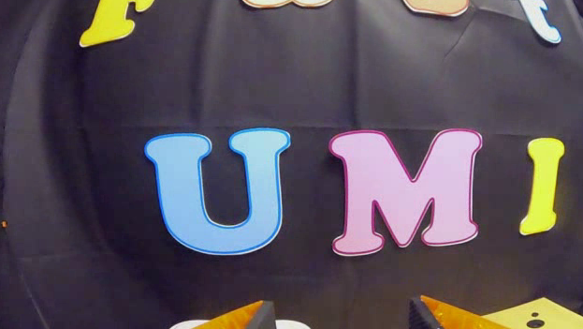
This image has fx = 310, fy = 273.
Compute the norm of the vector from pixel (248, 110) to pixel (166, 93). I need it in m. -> 0.217 m.
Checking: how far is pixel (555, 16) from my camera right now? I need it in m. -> 0.566 m.
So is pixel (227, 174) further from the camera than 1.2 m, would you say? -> No.
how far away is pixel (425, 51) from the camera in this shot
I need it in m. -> 0.627 m.
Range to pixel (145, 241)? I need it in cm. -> 71.1 cm.
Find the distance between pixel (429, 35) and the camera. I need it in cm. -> 62.5 cm.
